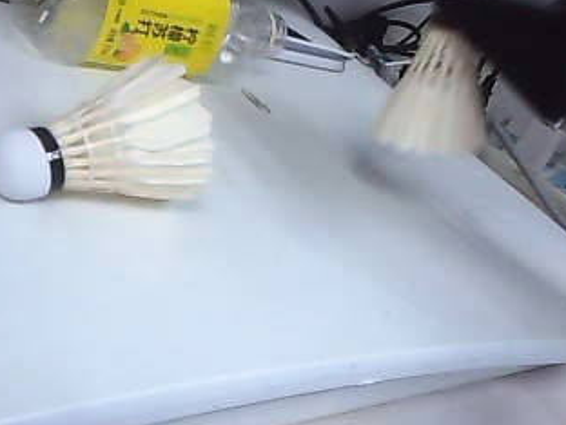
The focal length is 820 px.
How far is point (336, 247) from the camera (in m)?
0.41
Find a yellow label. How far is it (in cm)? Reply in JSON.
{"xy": [165, 9], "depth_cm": 45.1}
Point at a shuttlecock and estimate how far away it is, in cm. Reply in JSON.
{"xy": [135, 140], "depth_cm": 32.8}
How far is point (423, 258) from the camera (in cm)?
44.6
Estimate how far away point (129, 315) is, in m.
0.30
